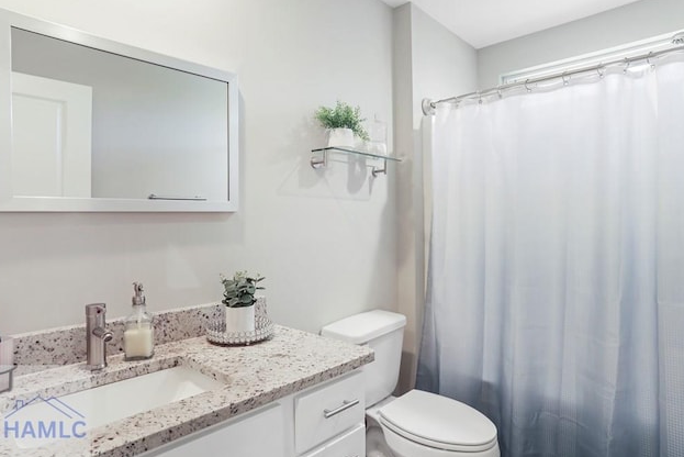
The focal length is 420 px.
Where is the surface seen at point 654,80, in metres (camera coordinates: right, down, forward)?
(1.21, -0.57, 1.61)

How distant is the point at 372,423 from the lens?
6.07 ft

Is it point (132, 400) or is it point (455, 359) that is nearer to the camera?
point (132, 400)

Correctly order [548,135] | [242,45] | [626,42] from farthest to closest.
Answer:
[626,42] > [548,135] > [242,45]

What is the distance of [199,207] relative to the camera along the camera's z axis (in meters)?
1.40

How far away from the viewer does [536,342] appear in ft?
6.18

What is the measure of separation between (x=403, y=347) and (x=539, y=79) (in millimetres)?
1487

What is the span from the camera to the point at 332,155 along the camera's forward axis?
6.27 feet

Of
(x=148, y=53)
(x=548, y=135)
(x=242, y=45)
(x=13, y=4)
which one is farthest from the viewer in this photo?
(x=548, y=135)

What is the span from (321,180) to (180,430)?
1243 millimetres

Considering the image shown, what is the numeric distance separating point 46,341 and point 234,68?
1052 millimetres

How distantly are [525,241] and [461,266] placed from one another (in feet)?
1.11

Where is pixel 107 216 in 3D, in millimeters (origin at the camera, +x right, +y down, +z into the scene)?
(-689, -34, 1222)

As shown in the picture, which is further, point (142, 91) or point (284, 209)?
point (284, 209)

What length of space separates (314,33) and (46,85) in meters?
1.10

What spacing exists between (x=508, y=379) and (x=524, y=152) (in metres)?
1.06

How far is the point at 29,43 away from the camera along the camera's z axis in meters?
1.07

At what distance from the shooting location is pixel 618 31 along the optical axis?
233 cm

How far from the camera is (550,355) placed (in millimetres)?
1845

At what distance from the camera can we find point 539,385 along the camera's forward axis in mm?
1877

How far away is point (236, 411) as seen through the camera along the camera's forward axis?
0.91 meters

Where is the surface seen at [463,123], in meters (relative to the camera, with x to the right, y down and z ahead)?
(0.62, -0.54, 2.13)

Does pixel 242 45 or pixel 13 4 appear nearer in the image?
pixel 13 4
